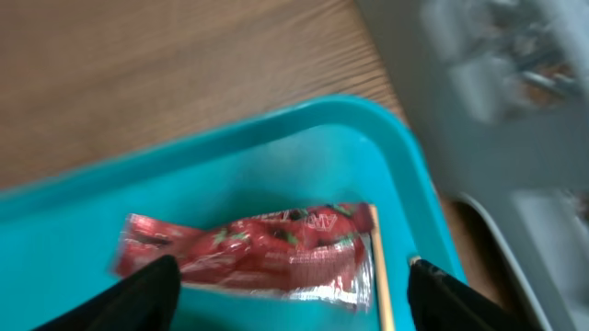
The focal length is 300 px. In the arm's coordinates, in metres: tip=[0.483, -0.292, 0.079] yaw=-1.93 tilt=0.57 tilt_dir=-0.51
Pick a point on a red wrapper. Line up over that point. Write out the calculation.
Red wrapper: at (291, 254)
Where the gripper would land: (283, 245)
Offset right in the picture ~ 0.004 m
Offset up in the picture ~ -0.004 m
Picture right, in the arm's axes = (cos(yaw), sin(yaw)) = (cos(-1.93), sin(-1.93)) = (-0.352, -0.936)
Picture up, in the arm's axes = (-sin(yaw), cos(yaw)) = (0.936, -0.352)
Move = offset right * picture right + offset up * picture up = 0.004 * (-0.352, -0.936) + (-0.004) * (0.936, -0.352) = (-0.005, -0.002) m
Target = tip + move = (0.483, -0.292) + (-0.005, -0.002) = (0.478, -0.294) m
Distance to move = sqrt((-0.005)**2 + (-0.002)**2) = 0.005 m
Lined up already (within 0.02 m)? 0.005 < 0.02, so yes
